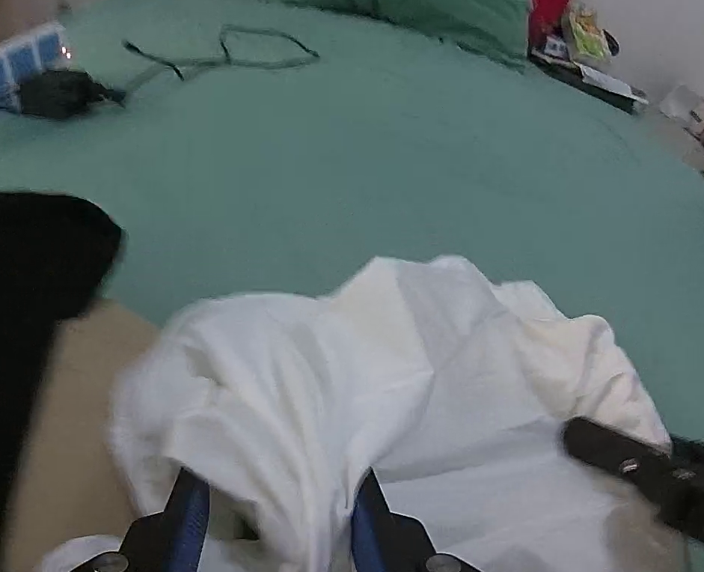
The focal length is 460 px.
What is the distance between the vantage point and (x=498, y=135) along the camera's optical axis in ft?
1.707

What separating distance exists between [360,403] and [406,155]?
316mm

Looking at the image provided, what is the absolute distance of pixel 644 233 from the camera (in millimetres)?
471

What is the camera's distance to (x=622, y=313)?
0.330 metres

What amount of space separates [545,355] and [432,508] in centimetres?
9.0

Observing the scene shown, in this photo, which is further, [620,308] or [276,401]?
[620,308]

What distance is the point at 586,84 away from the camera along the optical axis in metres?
1.034

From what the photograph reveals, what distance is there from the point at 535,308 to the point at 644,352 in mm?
157

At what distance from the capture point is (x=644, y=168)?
0.701 m

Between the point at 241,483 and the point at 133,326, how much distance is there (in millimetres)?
84

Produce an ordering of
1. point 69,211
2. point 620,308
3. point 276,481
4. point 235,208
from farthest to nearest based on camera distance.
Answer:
point 620,308 > point 235,208 > point 69,211 > point 276,481

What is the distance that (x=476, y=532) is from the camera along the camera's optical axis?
5.48 inches

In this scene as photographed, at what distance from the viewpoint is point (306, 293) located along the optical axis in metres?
0.248

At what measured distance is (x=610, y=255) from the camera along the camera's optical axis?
1.291 ft

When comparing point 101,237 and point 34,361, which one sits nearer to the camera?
point 34,361

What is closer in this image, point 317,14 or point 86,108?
point 86,108

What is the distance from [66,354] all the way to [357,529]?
98 millimetres

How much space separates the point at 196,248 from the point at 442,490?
18.5 cm

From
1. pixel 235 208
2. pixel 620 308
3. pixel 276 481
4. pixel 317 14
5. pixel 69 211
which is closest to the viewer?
pixel 276 481

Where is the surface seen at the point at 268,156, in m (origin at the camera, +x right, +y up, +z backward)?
(-0.061, 0.101, -0.345)

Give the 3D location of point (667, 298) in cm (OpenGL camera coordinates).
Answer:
(31.4, 0.2, -38.1)

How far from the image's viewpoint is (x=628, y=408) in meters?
0.181

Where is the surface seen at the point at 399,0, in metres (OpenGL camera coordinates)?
(0.128, 0.621, -0.866)
